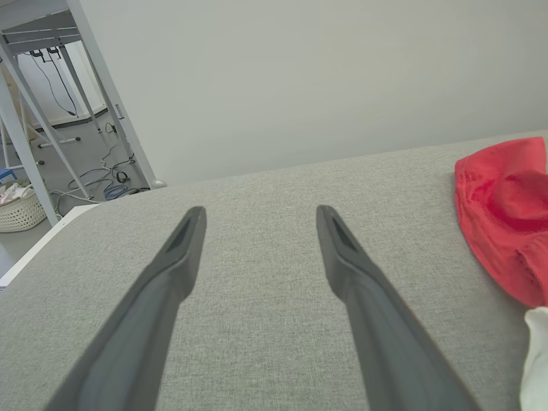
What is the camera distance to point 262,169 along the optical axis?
0.690 m

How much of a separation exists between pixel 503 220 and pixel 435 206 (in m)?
0.059

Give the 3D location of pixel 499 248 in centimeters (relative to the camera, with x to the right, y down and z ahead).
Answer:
(16.8, 3.2, 21.8)

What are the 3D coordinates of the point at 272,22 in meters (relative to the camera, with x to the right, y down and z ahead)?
(-0.003, -0.339, 0.500)

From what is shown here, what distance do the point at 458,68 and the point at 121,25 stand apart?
25.91 inches

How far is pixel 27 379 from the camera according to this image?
0.654 ft

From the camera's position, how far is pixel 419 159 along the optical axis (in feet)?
1.274

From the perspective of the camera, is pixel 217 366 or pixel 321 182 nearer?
pixel 217 366

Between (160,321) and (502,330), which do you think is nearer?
(160,321)

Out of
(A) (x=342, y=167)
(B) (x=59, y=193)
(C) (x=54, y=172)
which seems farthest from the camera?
(C) (x=54, y=172)

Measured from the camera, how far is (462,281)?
218 mm

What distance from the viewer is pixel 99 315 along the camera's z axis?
240mm

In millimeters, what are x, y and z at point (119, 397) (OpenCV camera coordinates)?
(-29, 36, 49)

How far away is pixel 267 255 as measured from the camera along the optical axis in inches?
10.54

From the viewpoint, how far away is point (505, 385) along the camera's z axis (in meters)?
0.164

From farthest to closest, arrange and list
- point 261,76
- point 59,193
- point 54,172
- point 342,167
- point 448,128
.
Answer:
point 54,172, point 59,193, point 448,128, point 261,76, point 342,167

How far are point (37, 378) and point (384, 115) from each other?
665 millimetres

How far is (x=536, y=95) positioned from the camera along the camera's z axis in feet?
1.843

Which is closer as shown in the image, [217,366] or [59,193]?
[217,366]

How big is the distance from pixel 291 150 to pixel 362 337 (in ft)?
1.997

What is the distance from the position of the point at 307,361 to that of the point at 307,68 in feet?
1.711

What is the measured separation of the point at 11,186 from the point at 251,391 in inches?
59.06

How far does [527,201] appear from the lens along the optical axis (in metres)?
0.238
